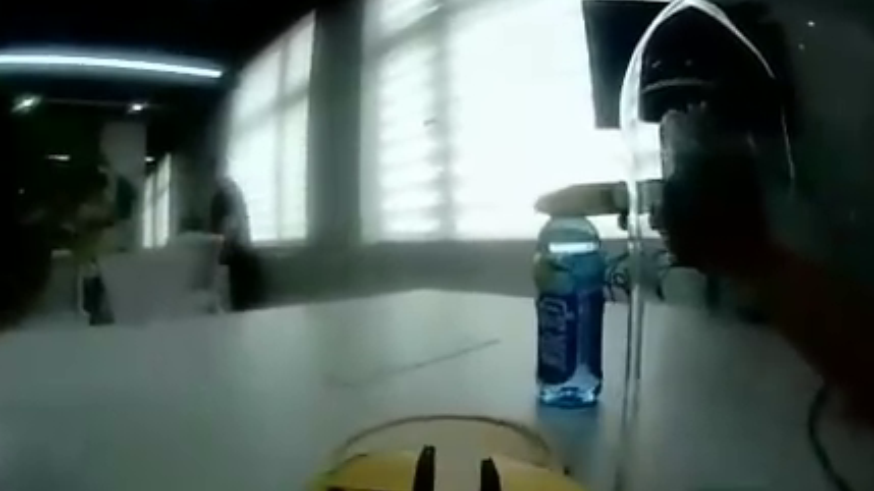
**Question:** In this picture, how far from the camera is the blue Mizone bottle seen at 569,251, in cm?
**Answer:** 38.8

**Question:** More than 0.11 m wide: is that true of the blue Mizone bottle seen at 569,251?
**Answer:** no

